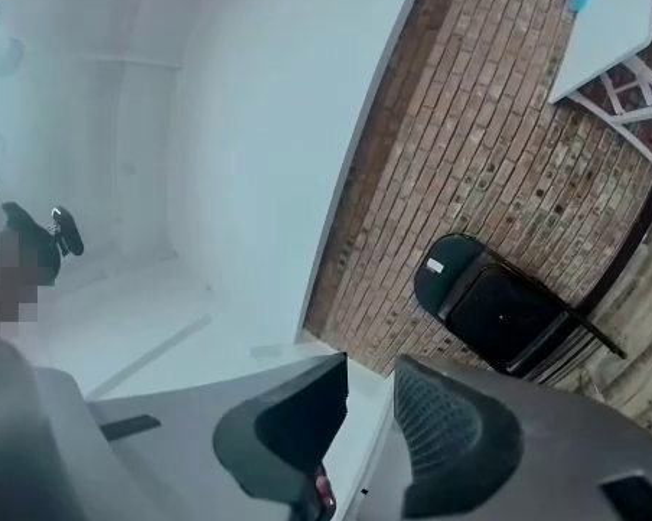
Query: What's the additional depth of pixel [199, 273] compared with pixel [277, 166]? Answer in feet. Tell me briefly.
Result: Around 3.0ft, I think.
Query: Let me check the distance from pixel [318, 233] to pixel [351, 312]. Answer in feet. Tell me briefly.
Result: Estimated: 1.9ft.
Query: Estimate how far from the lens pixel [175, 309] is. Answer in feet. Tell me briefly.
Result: Close to 5.4ft.
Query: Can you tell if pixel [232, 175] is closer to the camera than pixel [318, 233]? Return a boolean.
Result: false
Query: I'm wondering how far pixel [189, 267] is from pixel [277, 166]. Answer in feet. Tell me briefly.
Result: About 5.0ft apart.
